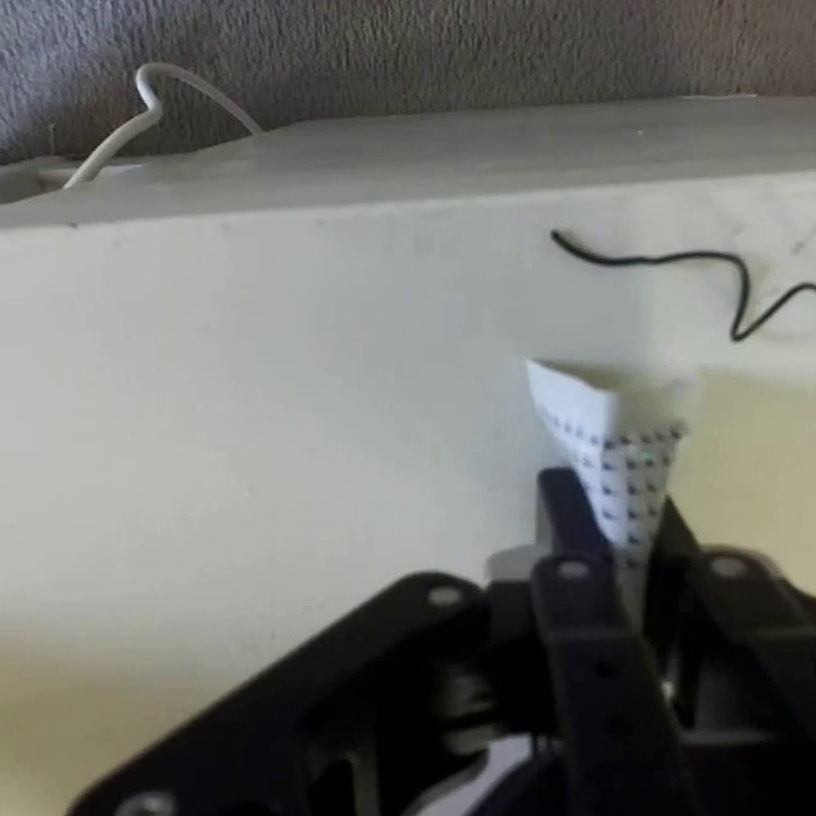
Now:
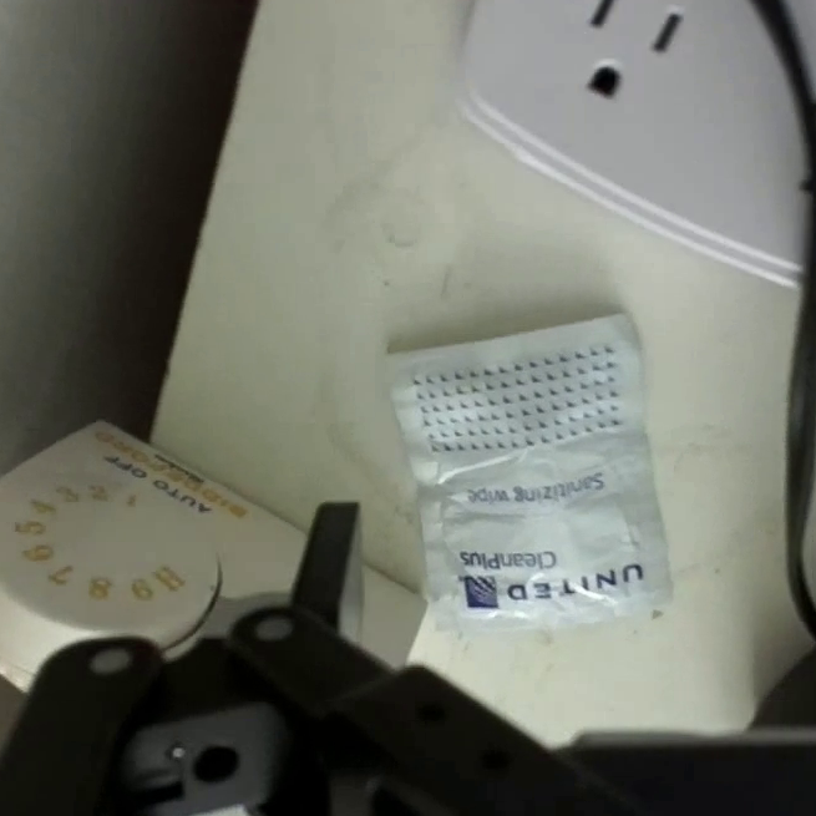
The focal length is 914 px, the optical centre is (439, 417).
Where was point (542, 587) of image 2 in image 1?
out of view
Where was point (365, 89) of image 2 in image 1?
out of view
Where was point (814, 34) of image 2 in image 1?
out of view
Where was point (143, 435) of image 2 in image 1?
out of view
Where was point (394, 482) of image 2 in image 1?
out of view
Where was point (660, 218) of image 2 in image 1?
out of view
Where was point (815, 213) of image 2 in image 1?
out of view
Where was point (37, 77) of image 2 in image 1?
out of view
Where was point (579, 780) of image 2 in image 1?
on the gripper
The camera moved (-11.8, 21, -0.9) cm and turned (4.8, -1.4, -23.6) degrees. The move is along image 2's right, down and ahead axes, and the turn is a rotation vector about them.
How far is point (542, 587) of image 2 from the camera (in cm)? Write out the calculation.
Match in image 1: out of view, so can't triangulate
Depth by eye ~ 24.6 cm
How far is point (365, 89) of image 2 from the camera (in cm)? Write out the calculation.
Match in image 1: out of view, so can't triangulate
Depth by eye ~ 22.4 cm
